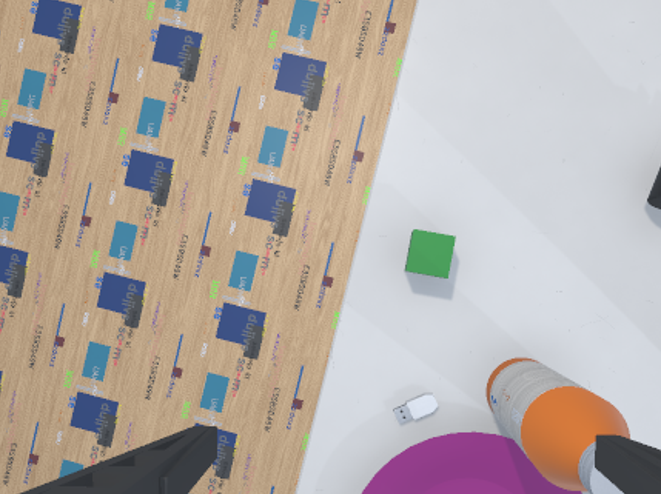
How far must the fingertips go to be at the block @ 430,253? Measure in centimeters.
22.2 centimeters
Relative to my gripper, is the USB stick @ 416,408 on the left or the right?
right
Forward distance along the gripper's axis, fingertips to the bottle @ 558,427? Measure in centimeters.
11.2 centimeters
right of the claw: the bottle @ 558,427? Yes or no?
yes
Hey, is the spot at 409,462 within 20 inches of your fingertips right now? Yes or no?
yes
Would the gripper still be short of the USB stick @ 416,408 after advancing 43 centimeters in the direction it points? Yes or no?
no
